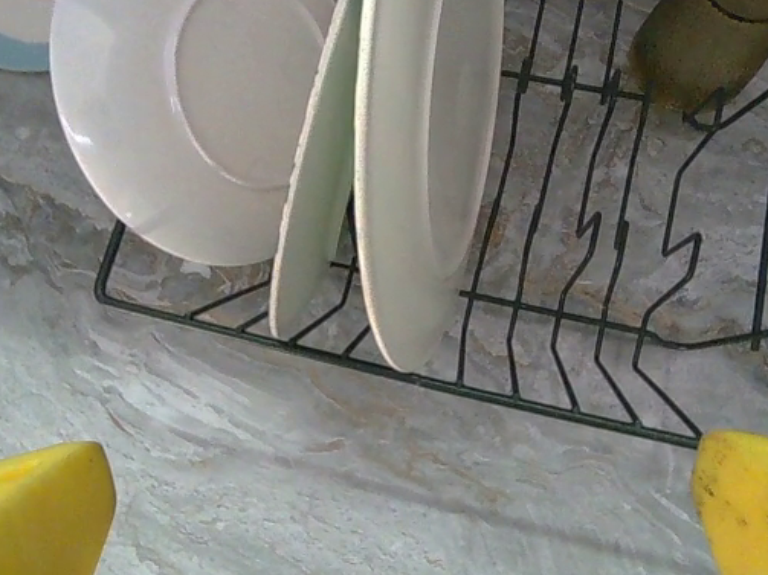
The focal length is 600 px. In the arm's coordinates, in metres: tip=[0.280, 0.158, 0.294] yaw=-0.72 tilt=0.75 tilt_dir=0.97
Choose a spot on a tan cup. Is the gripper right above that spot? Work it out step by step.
Tan cup: at (715, 29)
Where the gripper would land: (453, 435)
Error right in the image ≈ 0.148 m
Error up in the image ≈ 0.199 m
Image right, in the arm's axes = (cos(yaw), sin(yaw)) = (cos(-0.72), sin(-0.72)) = (0.752, -0.659)
Image up, in the arm's axes = (-sin(yaw), cos(yaw)) = (0.659, 0.752)
Move = error right · image right + error up · image up = 0.148 · (0.752, -0.659) + 0.199 · (0.659, 0.752) = (0.242, 0.052) m
Target = tip + move = (0.280, 0.158) + (0.242, 0.052) = (0.522, 0.210) m
Length of the move = √(0.242² + 0.052²) = 0.248 m
Lined up (within 0.02 m)? 0.248 ≥ 0.02, so no
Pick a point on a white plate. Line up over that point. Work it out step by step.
White plate: at (191, 19)
Where the gripper would land: (453, 435)
Error right in the image ≈ -0.112 m
Error up in the image ≈ 0.193 m
Image right, in the arm's axes = (cos(yaw), sin(yaw)) = (cos(-0.72), sin(-0.72)) = (0.752, -0.659)
Image up, in the arm's axes = (-sin(yaw), cos(yaw)) = (0.659, 0.752)
Move = error right · image right + error up · image up = -0.112 · (0.752, -0.659) + 0.193 · (0.659, 0.752) = (0.043, 0.219) m
Target = tip + move = (0.280, 0.158) + (0.043, 0.219) = (0.323, 0.377) m
Length of the move = √(0.043² + 0.219²) = 0.223 m
Lined up to begin with (within 0.02 m)? 0.223 ≥ 0.02, so no
